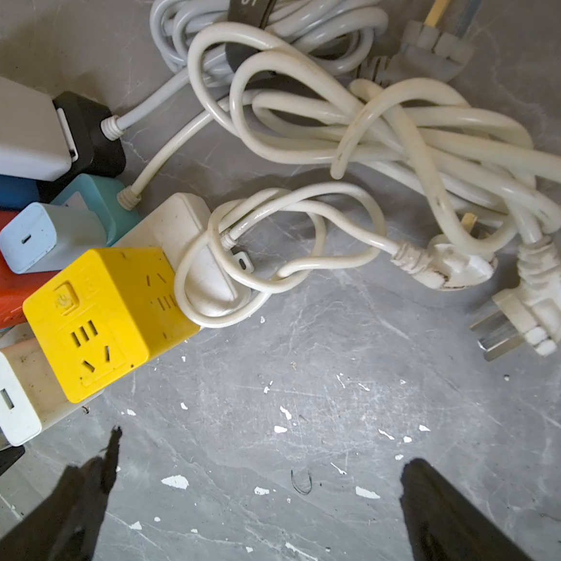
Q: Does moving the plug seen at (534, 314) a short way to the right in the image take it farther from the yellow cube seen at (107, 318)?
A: yes
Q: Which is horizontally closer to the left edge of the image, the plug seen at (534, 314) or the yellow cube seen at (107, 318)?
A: the yellow cube
